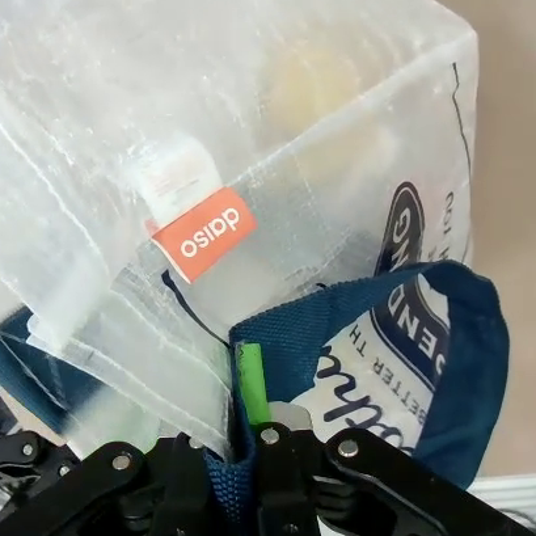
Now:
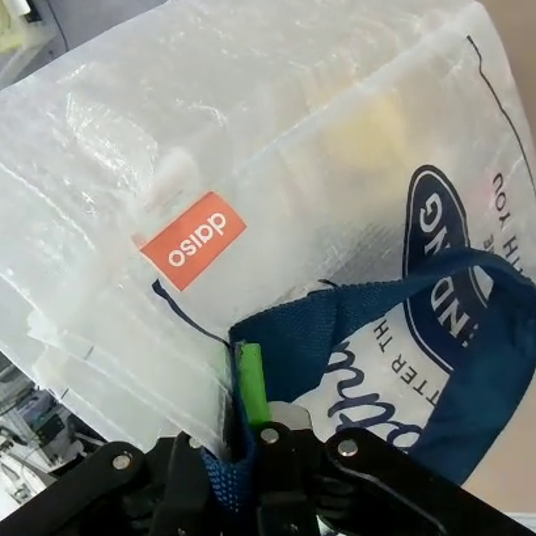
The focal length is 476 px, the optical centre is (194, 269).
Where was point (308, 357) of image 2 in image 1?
moved
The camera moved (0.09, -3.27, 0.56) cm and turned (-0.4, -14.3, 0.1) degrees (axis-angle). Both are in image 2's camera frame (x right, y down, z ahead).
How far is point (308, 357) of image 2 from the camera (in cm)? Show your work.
Match in image 1: it moved, so can't triangulate
Depth by eye ~ 13.3 cm
